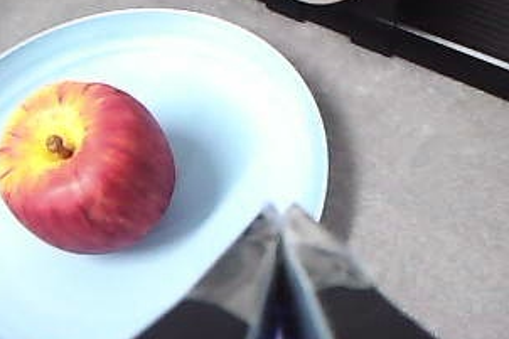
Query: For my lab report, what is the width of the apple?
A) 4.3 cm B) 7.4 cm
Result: B)
